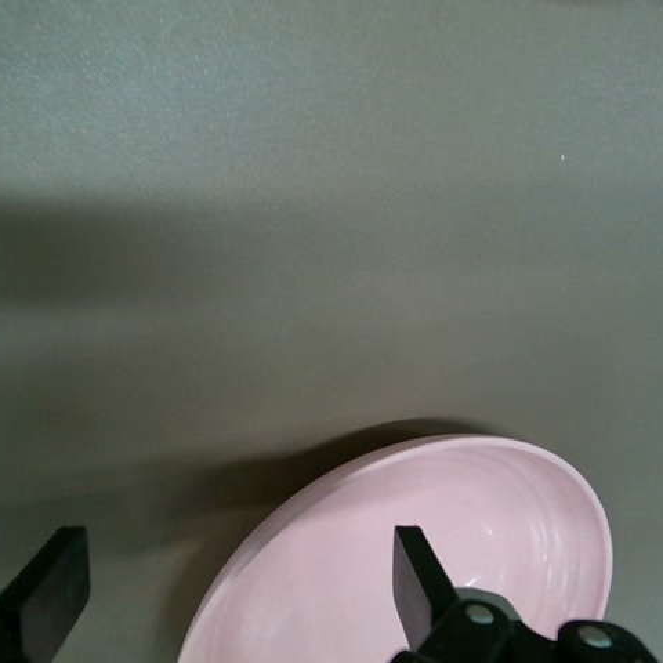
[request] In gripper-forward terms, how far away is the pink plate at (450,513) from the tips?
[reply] 5.9 cm
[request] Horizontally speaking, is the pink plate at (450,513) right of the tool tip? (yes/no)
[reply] yes
